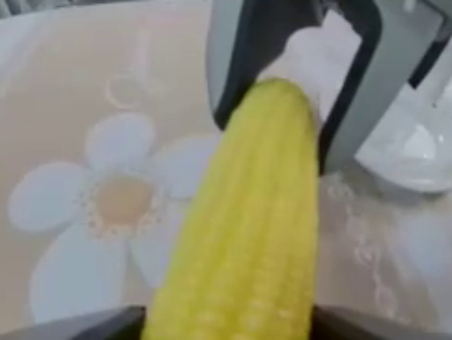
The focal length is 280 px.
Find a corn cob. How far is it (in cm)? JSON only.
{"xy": [243, 249], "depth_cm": 7.7}
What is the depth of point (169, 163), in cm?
21.0
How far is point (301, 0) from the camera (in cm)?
14.0
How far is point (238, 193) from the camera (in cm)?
9.2
